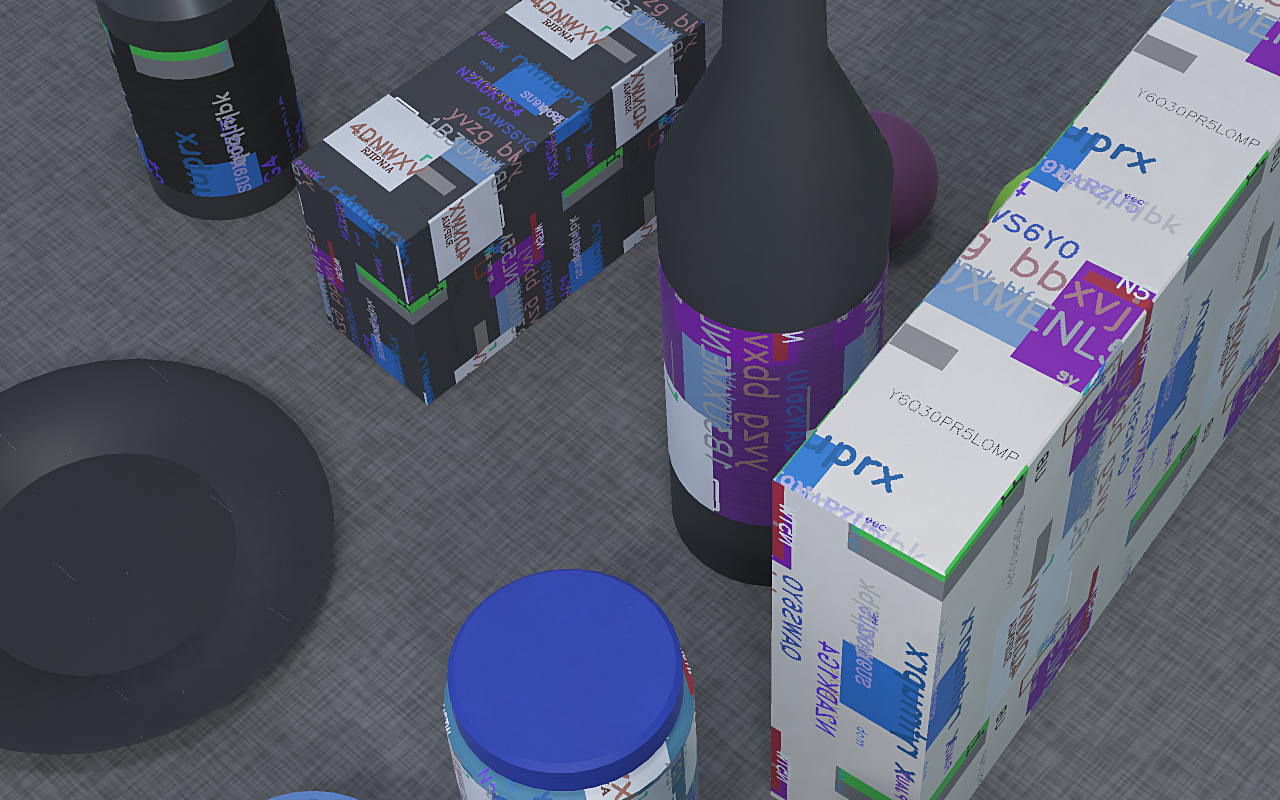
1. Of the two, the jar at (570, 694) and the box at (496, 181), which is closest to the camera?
The jar.
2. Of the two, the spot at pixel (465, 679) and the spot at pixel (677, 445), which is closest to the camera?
The spot at pixel (465, 679).
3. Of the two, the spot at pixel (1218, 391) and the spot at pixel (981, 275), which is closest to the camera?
The spot at pixel (981, 275).
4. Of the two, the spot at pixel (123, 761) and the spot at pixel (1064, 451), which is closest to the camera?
The spot at pixel (1064, 451).
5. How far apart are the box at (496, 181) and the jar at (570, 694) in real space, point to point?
25cm.
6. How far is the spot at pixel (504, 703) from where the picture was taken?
69cm.
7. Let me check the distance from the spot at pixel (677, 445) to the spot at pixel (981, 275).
17cm.
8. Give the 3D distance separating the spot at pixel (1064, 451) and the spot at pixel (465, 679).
19cm.
